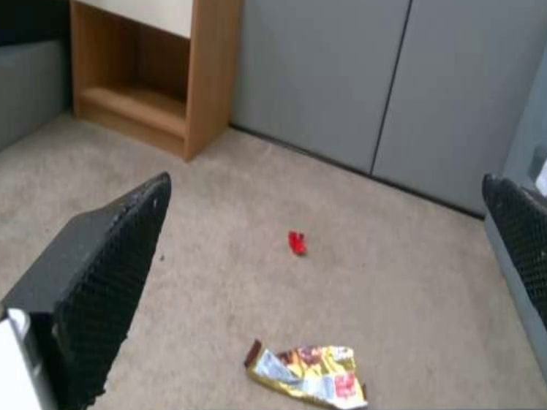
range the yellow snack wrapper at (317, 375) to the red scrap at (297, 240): 35.7 cm
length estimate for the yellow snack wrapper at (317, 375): 19.0 cm
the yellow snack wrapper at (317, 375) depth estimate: 60.1 cm
